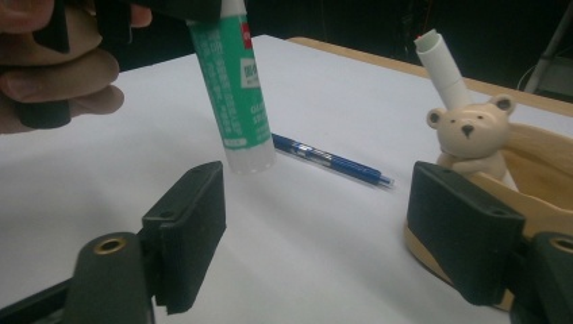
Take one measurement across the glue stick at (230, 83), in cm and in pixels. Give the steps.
True size ~ 6.6 cm
Opposite edges: (218, 22), (248, 170)
Size in pixels = sqrt((248 - 218)**2 + (170 - 22)**2) = 151 px
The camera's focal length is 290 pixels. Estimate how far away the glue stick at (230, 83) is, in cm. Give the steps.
Distance from the camera = focal length * true size / size in pixels = 290 * 6.6 / 151 = 12.7 cm
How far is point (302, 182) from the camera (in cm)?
24.6
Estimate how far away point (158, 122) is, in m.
0.331
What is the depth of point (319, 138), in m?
0.300
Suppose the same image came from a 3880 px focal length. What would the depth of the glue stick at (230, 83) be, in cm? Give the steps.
Distance from the camera = focal length * true size / size in pixels = 3880 * 6.6 / 151 = 169.6 cm
